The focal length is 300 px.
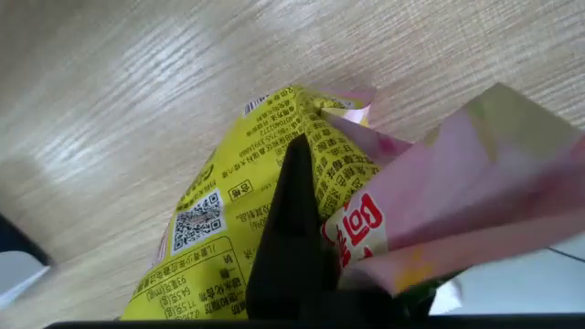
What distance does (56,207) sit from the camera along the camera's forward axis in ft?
0.828

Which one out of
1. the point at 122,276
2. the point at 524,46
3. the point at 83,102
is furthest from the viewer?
the point at 122,276

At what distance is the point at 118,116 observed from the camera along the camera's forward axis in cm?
21.3

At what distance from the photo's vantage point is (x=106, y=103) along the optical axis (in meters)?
0.211

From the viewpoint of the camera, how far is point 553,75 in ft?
0.553

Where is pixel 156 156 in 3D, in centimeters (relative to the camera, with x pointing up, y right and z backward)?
(0.5, -9.9, -22.0)

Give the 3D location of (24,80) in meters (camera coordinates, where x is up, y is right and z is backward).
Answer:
(0.060, -0.193, -0.215)

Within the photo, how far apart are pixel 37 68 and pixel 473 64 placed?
0.944 feet

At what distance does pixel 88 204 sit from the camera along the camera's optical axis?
0.804 ft

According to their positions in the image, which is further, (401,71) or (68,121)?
(68,121)

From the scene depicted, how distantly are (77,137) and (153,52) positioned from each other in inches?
3.73

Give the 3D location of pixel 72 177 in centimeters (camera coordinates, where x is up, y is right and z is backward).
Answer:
(-1.1, -17.6, -23.8)

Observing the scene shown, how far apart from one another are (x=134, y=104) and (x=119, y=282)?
0.562ft

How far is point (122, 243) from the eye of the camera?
0.255 metres

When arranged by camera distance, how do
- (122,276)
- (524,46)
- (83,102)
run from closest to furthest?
(524,46)
(83,102)
(122,276)

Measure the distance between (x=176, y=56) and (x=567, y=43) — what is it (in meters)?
0.228

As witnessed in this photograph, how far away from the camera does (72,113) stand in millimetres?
218

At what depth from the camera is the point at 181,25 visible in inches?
7.25

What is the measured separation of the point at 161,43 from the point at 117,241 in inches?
6.74

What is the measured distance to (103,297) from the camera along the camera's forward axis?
0.925ft

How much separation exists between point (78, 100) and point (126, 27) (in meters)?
0.068

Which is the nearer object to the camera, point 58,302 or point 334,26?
point 334,26
